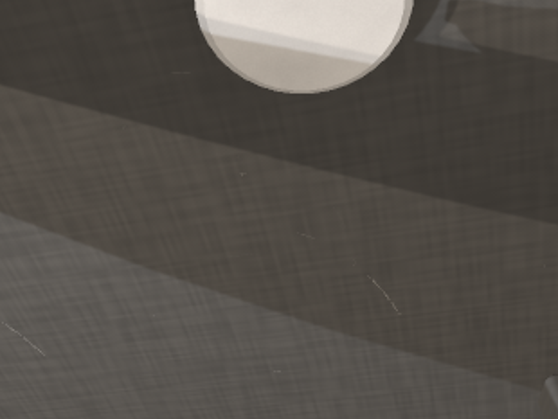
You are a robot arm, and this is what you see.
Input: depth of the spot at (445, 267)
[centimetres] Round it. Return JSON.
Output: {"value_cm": 42}
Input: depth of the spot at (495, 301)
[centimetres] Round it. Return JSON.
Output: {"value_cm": 44}
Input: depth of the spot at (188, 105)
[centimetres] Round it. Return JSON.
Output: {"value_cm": 35}
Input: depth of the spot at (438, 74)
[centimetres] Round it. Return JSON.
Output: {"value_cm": 34}
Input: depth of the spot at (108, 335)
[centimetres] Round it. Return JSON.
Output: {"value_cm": 46}
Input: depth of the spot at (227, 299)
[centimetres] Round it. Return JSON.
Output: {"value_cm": 44}
